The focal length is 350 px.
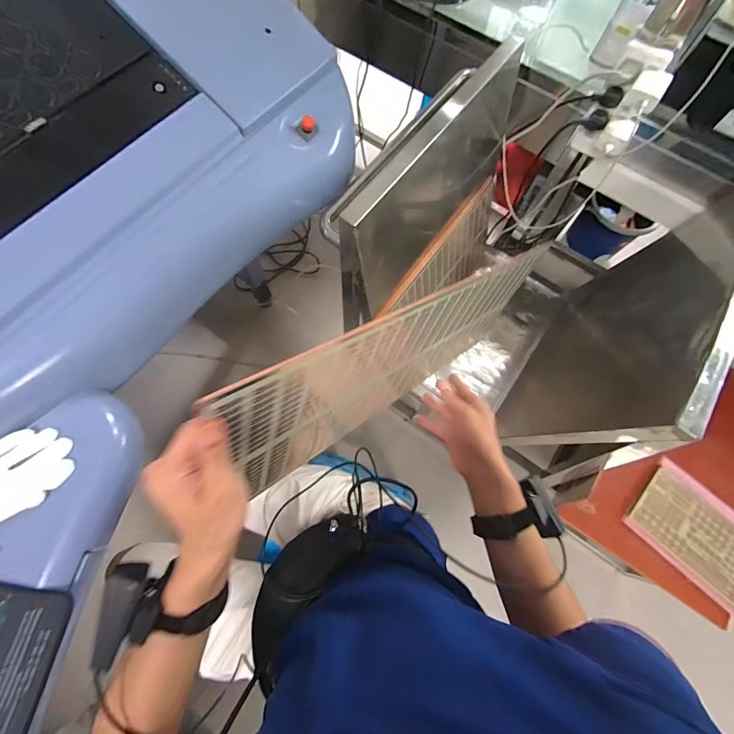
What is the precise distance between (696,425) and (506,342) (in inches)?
23.07

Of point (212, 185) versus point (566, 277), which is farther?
point (566, 277)

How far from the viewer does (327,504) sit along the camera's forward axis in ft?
1.948

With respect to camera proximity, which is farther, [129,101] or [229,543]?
[129,101]

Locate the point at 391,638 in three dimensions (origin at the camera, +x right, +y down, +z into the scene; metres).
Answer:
(0.020, 0.223, 0.290)

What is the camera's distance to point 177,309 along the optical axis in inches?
20.48

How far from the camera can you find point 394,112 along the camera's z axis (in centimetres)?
100.6

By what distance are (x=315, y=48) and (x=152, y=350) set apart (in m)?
0.522

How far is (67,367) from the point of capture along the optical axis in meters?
0.458

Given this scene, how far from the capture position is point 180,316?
528 millimetres

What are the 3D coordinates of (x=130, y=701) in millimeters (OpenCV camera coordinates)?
(-191, 270, 286)

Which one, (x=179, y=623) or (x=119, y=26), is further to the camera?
(x=119, y=26)

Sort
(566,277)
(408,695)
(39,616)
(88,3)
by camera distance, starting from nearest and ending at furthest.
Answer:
(408,695) → (39,616) → (88,3) → (566,277)

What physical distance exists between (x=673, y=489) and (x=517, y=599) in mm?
731

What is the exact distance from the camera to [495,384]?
945 mm

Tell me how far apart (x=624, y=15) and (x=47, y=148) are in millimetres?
964

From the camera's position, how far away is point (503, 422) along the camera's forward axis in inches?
37.13

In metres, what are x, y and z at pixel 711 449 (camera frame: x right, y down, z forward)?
(0.912, 0.218, 0.935)

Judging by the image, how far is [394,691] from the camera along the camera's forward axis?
234 mm

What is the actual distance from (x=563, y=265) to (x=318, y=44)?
127.1 cm

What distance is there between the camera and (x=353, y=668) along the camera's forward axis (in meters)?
0.268

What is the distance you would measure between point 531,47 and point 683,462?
1128 millimetres

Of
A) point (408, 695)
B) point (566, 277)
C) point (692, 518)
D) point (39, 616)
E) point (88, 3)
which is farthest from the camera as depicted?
point (566, 277)
